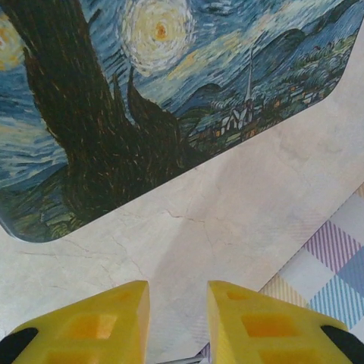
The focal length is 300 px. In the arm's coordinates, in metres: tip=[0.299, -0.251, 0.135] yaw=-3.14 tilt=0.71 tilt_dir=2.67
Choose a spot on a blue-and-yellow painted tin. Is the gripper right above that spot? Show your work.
Blue-and-yellow painted tin: pixel (127, 98)
Where the gripper would land: (113, 216)
Gap right in the image ≈ 0.011 m
Gap up in the image ≈ 0.046 m
Image right, in the arm's axes = (cos(yaw), sin(yaw)) = (cos(-3.14), sin(-3.14)) = (-1.000, -0.002)
Image up, in the arm's axes = (-sin(yaw), cos(yaw)) = (0.002, -1.000)
Move = gap right · image right + gap up · image up = 0.011 · (-1.000, -0.002) + 0.046 · (0.002, -1.000) = (-0.011, -0.046) m
New position = tip + move = (0.299, -0.251) + (-0.011, -0.046) = (0.288, -0.297) m
Distance to move = √((-0.011)² + (-0.046)²) = 0.047 m
Lined up (within 0.02 m)? 0.047 ≥ 0.02, so no
